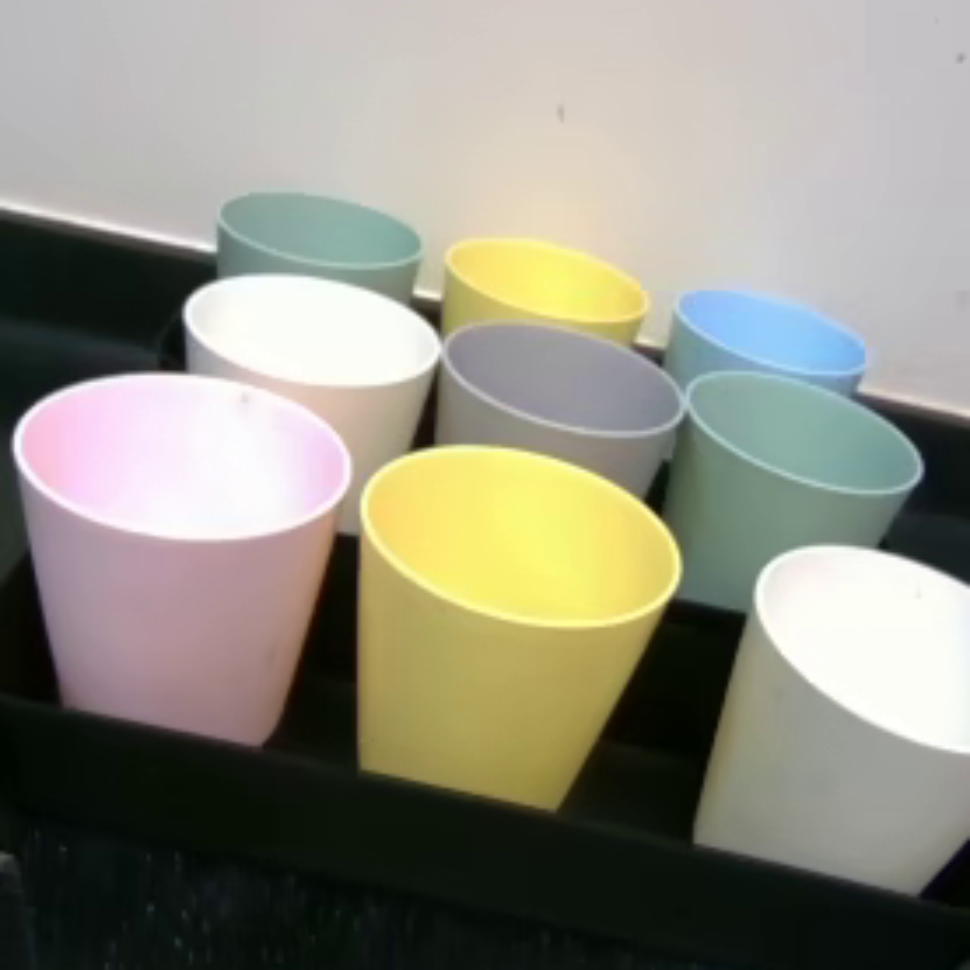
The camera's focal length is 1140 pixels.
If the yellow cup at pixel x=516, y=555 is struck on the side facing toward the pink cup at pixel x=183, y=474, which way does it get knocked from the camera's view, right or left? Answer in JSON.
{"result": "right"}
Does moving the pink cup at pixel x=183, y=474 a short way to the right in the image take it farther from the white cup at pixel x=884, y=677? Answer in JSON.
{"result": "no"}
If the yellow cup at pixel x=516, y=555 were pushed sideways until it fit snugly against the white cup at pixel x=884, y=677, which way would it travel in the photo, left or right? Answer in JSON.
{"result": "right"}
